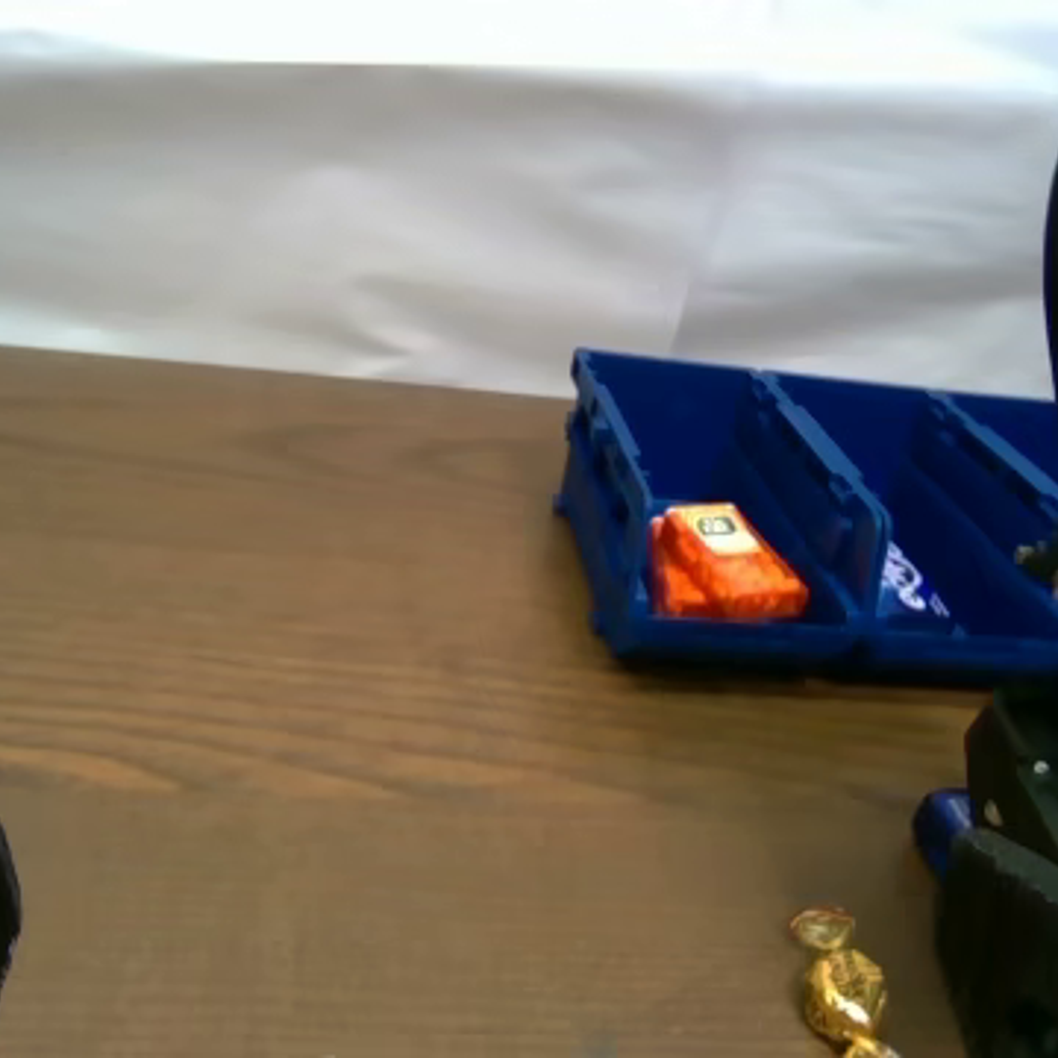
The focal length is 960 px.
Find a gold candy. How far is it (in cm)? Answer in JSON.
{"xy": [839, 985], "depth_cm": 27.6}
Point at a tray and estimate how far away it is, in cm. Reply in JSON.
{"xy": [827, 636], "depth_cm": 38.1}
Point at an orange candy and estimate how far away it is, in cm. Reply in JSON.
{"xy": [730, 565], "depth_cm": 39.2}
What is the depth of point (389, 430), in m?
0.567
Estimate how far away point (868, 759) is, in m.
0.374
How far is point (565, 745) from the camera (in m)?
0.360
